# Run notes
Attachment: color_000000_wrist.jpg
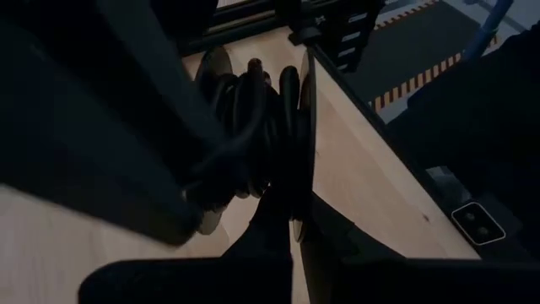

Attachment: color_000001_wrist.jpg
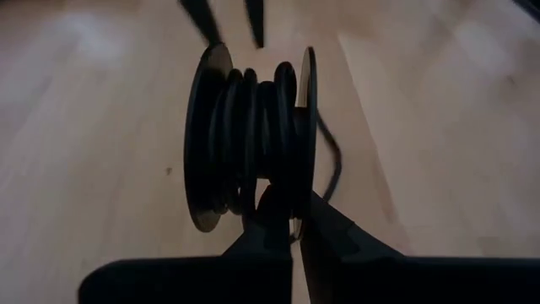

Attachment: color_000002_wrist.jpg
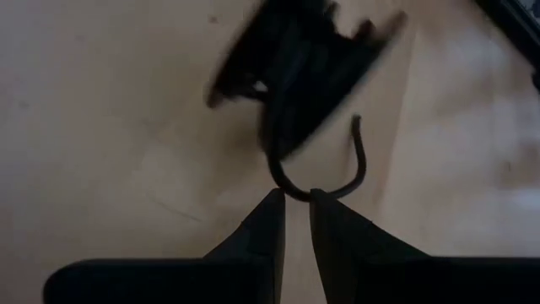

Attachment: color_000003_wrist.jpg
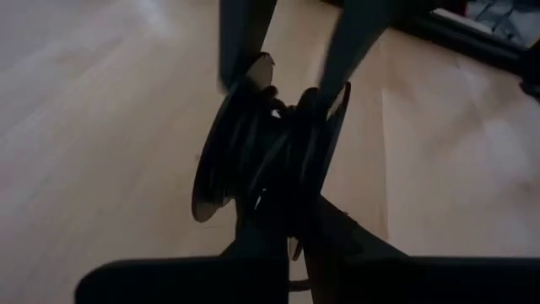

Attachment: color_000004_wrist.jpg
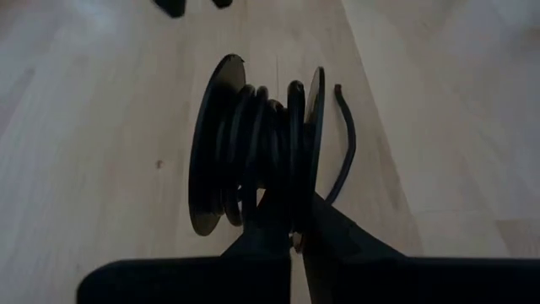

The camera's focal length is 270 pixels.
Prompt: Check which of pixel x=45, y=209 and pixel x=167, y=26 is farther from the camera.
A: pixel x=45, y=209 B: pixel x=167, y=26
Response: B

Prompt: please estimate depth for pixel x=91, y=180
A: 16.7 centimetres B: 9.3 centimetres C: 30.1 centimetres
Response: A

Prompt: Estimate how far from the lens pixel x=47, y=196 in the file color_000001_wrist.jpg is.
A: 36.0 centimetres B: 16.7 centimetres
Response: B

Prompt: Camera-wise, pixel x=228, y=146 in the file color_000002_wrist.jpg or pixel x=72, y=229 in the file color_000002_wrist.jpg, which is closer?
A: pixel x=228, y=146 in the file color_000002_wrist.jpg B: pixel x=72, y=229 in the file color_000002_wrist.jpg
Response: B

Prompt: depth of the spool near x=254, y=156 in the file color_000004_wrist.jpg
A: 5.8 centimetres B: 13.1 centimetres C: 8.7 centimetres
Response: C

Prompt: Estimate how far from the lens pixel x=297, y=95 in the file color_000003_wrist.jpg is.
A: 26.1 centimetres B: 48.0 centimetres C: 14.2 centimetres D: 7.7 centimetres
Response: A

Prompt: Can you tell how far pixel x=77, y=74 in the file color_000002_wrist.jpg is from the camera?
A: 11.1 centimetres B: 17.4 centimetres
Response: A

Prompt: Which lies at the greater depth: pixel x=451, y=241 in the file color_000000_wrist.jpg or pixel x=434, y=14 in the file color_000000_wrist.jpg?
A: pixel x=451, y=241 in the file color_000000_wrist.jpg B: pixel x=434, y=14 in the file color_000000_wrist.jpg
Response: B

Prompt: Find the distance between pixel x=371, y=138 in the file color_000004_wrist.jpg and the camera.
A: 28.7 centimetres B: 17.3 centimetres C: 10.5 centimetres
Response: B

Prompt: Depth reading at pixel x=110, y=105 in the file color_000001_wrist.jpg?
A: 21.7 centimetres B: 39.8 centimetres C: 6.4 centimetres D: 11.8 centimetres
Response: A

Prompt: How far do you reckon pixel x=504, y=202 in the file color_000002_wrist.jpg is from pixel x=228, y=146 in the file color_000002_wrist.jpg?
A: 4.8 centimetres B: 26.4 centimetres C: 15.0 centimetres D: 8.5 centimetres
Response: B

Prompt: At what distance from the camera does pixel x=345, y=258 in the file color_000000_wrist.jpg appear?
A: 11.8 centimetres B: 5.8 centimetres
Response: B

